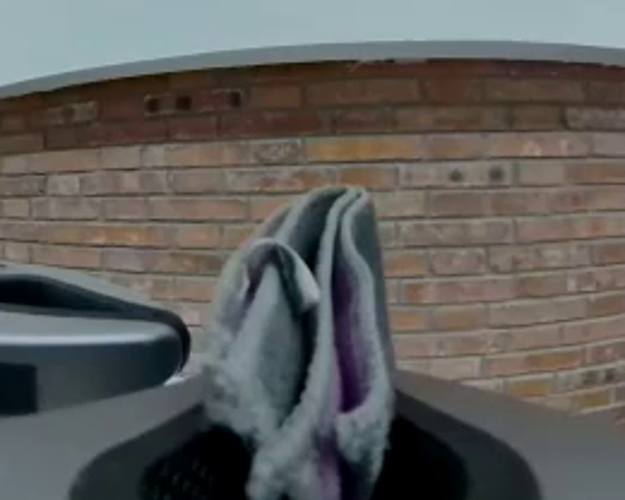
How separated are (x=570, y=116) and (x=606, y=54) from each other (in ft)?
0.496

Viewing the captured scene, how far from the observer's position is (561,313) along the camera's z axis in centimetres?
71.3

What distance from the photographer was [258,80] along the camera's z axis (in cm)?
68.9

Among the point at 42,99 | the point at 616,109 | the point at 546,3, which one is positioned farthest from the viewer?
the point at 42,99

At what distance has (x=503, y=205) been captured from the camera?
2.247ft

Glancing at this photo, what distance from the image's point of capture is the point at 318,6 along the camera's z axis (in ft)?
1.701

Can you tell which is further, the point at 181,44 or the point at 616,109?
the point at 616,109

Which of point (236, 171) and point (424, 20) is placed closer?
point (424, 20)

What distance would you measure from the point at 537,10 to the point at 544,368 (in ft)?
2.400

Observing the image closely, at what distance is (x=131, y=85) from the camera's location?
720mm

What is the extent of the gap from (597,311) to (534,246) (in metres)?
0.230

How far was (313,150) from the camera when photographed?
70.4 cm

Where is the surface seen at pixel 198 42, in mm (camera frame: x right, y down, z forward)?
(-202, -359, 550)

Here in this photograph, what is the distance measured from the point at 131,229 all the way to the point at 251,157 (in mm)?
331

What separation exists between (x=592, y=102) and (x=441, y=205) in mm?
411

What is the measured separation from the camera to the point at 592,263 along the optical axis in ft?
2.253

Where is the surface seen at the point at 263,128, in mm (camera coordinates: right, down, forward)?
(-101, -246, 707)

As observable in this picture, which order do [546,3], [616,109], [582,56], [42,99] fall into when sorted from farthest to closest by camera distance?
[42,99] > [616,109] > [582,56] > [546,3]

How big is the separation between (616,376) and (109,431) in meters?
1.049

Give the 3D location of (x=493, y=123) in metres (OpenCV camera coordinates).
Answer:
(0.368, -0.244, 0.656)

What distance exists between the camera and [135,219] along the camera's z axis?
77.5 centimetres

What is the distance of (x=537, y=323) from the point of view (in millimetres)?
722
